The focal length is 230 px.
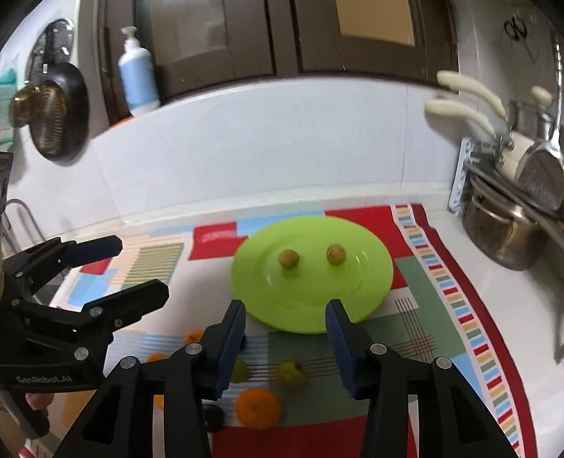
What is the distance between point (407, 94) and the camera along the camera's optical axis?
0.976ft

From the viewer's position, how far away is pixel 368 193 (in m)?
0.39

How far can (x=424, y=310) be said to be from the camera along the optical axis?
232 mm

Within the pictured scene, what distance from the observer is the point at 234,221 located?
0.41 m

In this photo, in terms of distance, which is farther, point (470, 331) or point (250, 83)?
point (250, 83)

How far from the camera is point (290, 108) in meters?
0.32

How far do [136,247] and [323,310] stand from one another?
38.3 centimetres

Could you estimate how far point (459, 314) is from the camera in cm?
21.3

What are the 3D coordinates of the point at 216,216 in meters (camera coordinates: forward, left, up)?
(0.408, 0.119, 0.024)

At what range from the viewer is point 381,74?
1.092ft

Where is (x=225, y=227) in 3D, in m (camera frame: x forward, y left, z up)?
(0.405, 0.102, 0.003)

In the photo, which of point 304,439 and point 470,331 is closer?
point 304,439

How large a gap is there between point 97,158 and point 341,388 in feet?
1.79

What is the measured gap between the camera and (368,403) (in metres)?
0.16

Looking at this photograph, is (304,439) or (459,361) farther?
(459,361)

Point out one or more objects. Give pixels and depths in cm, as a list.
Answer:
- green plate (371,285): 26.2 cm
- patterned cloth (451,292): 24.4 cm

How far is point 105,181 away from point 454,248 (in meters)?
0.67

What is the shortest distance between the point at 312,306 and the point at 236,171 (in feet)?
0.83
